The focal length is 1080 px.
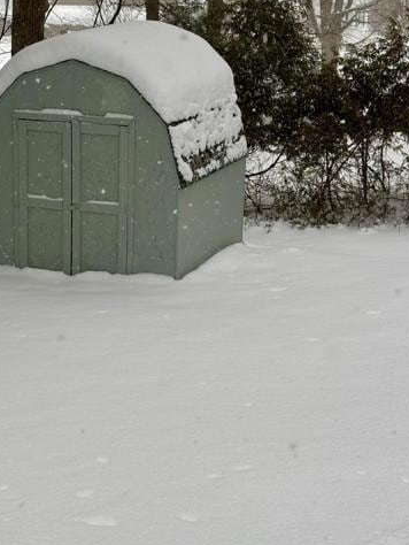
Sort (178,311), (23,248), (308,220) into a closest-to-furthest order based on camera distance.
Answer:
(178,311), (23,248), (308,220)

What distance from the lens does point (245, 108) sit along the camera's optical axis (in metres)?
13.5

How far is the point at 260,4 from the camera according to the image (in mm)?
13650

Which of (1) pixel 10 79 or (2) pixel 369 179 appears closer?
(1) pixel 10 79

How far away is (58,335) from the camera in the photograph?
8.24m

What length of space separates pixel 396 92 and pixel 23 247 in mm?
5114

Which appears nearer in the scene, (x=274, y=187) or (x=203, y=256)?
(x=203, y=256)

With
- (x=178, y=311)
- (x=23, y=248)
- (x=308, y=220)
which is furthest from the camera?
(x=308, y=220)

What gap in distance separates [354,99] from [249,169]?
2047 millimetres

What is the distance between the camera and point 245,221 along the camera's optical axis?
13439 mm

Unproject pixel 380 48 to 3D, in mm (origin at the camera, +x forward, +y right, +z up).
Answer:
(13141, 2112, 2679)

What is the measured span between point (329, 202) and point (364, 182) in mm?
562

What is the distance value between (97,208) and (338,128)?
4.08m

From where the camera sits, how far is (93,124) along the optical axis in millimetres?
9892

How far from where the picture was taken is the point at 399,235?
12.5m

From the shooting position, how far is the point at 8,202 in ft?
34.1

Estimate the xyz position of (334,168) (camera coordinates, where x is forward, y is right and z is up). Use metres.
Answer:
(13.57, 1.62, 1.29)

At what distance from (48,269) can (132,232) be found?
966 millimetres

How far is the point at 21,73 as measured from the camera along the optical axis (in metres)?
10.0

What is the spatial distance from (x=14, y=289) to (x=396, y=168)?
18.5 feet

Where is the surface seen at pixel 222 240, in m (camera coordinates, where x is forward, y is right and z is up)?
(11.23, 0.18, 0.33)

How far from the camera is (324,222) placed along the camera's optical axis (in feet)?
43.5
